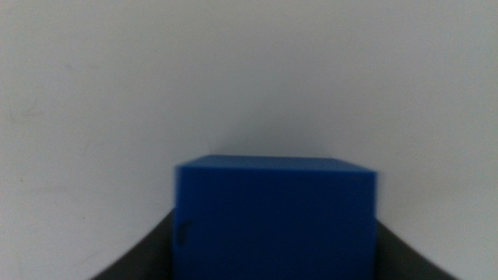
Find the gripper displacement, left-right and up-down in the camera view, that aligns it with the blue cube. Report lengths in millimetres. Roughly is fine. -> Needs 1 millimeter to the right and 22 millimeters up to point at the blue cube.
